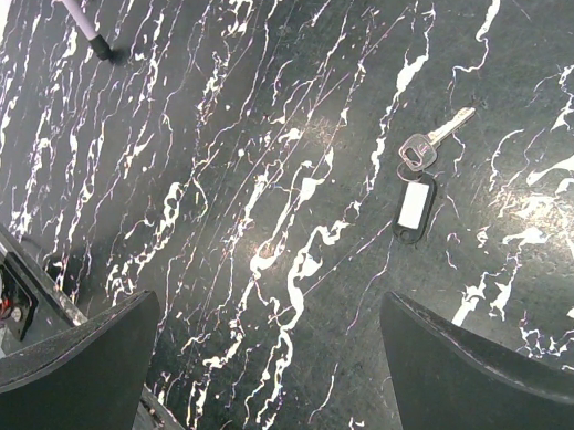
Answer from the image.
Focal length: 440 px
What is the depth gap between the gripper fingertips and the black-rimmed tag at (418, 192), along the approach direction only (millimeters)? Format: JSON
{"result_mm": 131}
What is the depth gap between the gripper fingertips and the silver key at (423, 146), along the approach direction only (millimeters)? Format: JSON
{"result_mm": 158}
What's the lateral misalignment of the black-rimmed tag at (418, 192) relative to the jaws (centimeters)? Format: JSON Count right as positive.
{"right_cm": 10}
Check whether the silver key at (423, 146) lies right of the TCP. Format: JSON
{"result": true}
